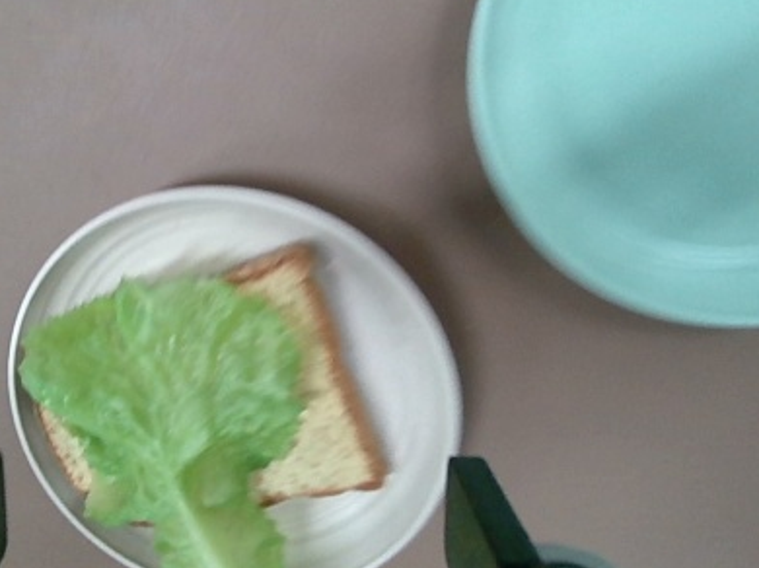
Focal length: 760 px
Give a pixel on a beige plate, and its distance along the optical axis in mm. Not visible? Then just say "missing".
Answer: (403, 370), 327mm
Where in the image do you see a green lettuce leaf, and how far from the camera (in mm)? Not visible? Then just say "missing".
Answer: (168, 382), 303mm
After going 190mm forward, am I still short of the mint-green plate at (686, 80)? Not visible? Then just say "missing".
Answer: No.
